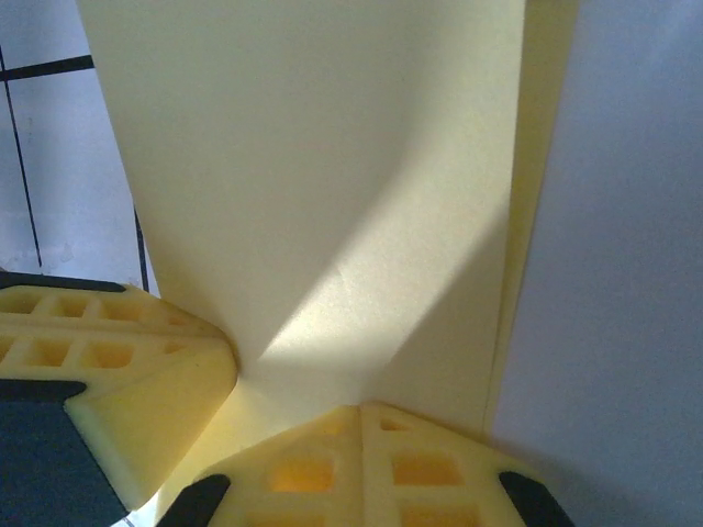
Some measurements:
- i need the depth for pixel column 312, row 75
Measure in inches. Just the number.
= 3.2
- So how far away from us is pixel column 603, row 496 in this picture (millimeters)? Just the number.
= 66
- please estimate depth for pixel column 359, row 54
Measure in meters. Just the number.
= 0.074
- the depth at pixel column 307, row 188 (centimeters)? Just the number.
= 8.8
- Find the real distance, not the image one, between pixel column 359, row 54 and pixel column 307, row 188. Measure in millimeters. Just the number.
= 27
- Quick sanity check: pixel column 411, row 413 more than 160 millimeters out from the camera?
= No
